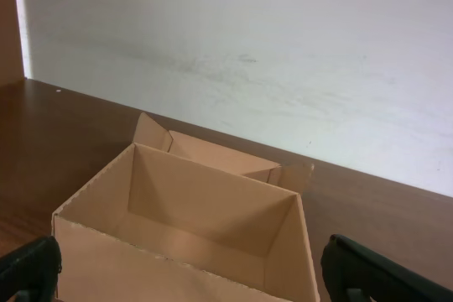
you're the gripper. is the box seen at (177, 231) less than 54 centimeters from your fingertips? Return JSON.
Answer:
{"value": true}
